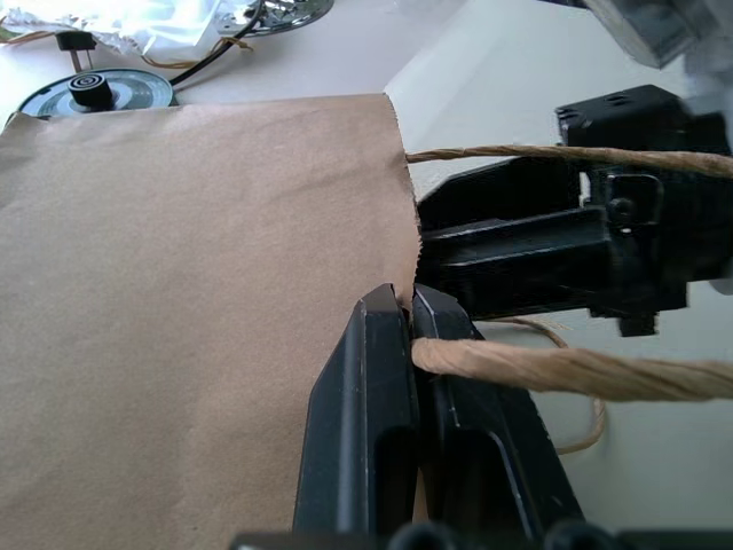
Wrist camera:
Between the surface at (212, 197) and the surface at (223, 285), the one closer to the camera is the surface at (223, 285).
Measured from the camera, the closer of the surface at (52, 240) and the surface at (96, 366) is the surface at (96, 366).
The camera sees the surface at (37, 243) at a depth of 13.2 cm.
Going straight from the surface at (96, 366) to the surface at (212, 197) covers 6.0 cm.
From the surface at (136, 288) to the surface at (37, 243) it is 3.9 cm.
The distance from the camera to the surface at (136, 288) is 12.1 cm.
The surface at (623, 317) lies at roughly 13.5 cm from the camera.
The surface at (623, 317) and the surface at (223, 285) are 11.6 cm apart.
